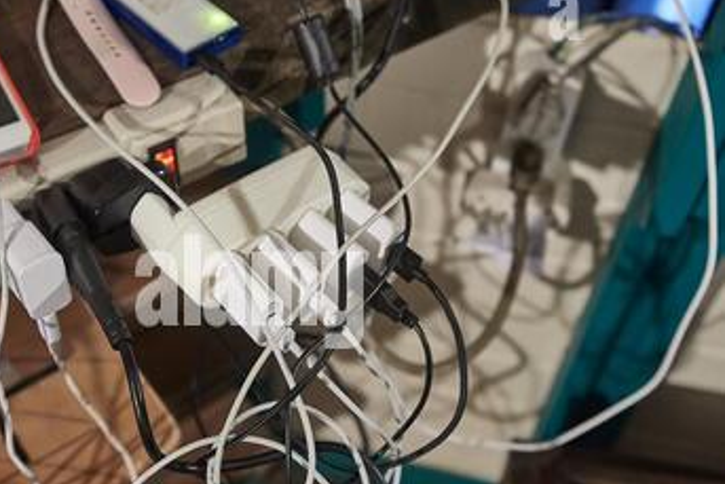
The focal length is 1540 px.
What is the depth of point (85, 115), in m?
0.86
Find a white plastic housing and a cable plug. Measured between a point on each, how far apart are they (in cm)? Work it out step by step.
White plastic housing: pixel (235, 218), depth ≈ 86.3 cm
Cable plug: pixel (81, 263), depth ≈ 84.7 cm
Gap across the image ≈ 8.9 cm
Depth gap = 86.3 - 84.7 = 1.6 cm
Straight-line distance = √(gap across the image² + depth gap²) = √(8.9² + 1.6²) = 9.0 cm
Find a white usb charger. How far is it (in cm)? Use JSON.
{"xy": [30, 267], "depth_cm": 83.3}
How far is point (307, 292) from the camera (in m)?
0.83
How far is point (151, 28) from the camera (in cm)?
88.8
